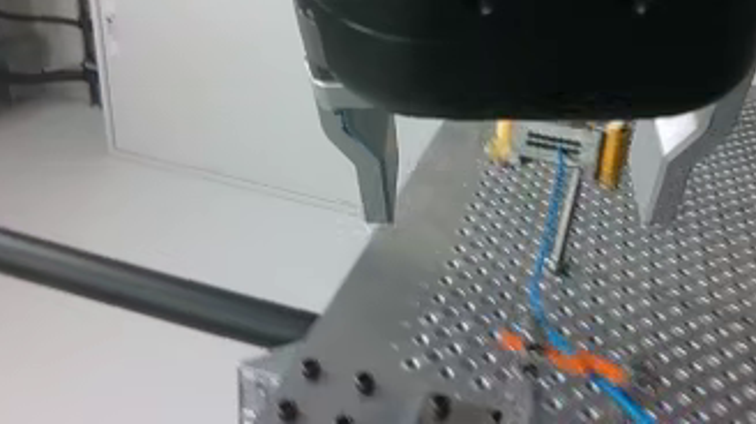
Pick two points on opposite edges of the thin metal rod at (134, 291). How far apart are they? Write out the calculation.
Physical size ≈ 2.6 cm
Endpoints: (130, 309), (141, 269)
Size in the image = √((141 − 130)² + (309 − 269)²) = 41 px
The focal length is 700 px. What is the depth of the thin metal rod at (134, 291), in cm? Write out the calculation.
Depth = focal length × physical size / size in the image = 700 × 2.6 / 41 = 44.4 cm
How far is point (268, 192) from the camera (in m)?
1.774
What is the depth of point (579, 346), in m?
0.428
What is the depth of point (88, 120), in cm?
198.1
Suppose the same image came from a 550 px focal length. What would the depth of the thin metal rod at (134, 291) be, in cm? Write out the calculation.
Depth = focal length × physical size / size in the image = 550 × 2.6 / 41 = 34.9 cm
